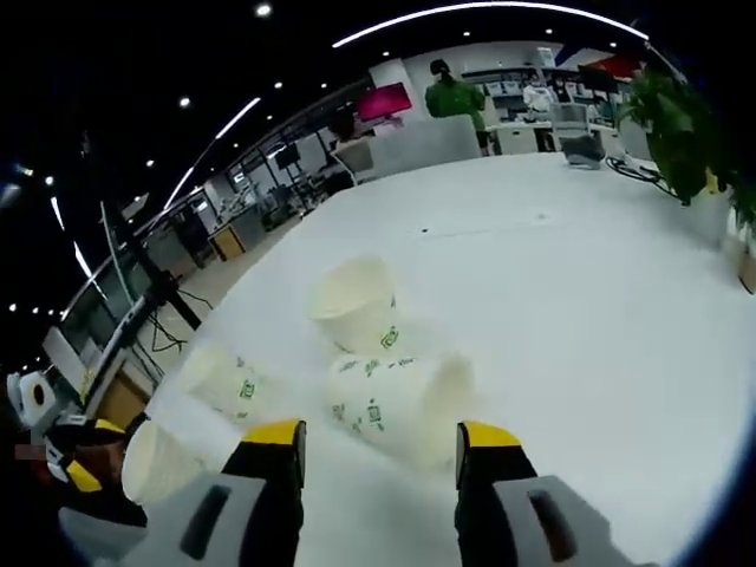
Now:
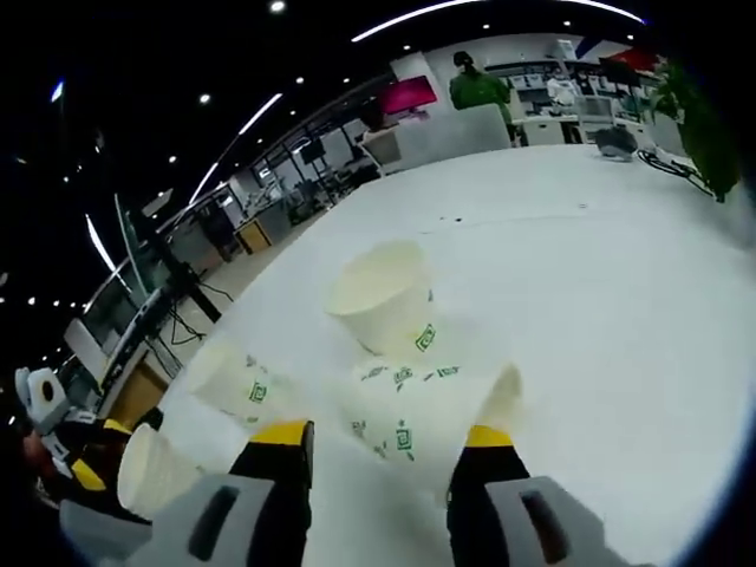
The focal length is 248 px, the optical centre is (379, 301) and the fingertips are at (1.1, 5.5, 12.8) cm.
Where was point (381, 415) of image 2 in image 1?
[356, 397]
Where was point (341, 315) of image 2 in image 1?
[319, 320]
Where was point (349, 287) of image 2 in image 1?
[325, 294]
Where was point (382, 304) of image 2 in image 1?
[354, 310]
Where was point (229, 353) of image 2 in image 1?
[221, 355]
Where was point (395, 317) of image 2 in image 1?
[363, 320]
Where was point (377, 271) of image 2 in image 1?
[350, 282]
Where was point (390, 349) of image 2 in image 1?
[360, 347]
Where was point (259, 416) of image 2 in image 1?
[248, 411]
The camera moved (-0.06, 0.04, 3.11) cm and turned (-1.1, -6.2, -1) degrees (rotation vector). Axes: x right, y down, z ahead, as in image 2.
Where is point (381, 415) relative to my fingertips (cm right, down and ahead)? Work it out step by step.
Match in image 1: (356, 397)
Lens distortion: small
Corrected for the turn = (356, 397) rotated by (1.1, 6.2, 1) degrees = (381, 391)
Disparity in y = 391 − 415 = -24 px
Pixels from centre = 391 − 301 = 90 px
Depth = (focal length × move down − pixels from centre × move ahead) ÷ disparity = (248 × 0.04 − 90 × 3.11) ÷ (-24) = (9.92 − 279.9) ÷ (-24) = -269.98 ÷ (-24) = 11.2 cm
Right of the camera ≈ 0.1 cm
Down from the camera ≈ 5.6 cm
From the fingertips = (right, down, depth) − fingertips = (0.1, 5.6, 11.2) − (1.1, 5.5, 12.8) = (-1.0, 0.1, -1.6) cm
Would the fingertips close on that exact spot? yes
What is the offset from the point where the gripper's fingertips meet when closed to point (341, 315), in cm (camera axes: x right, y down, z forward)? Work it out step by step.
Match in image 1: (319, 320)
Lens distortion: small
Corrected for the turn = (319, 320) rotated by (1.1, 6.2, 1) degrees = (347, 314)
Disparity in x = 347 − 341 = 6 px, too small to triangulate
Estimated depth ≈ 14.2 cm
Right of the camera = (x − centre x) × depth ÷ focal length = (341 − 379) × 14.2 ÷ 248 = -2.2 cm
Down from the camera = (y − centre y) × depth ÷ focal length = (315 − 301) × 14.2 ÷ 248 = 0.8 cm
From the fingertips = (right, down, depth) − fingertips = (-2.2, 0.8, 14.2) − (1.1, 5.5, 12.8) = (-3.3, -4.7, 1.4) cm
Would the fingertips close on that exact spot? no
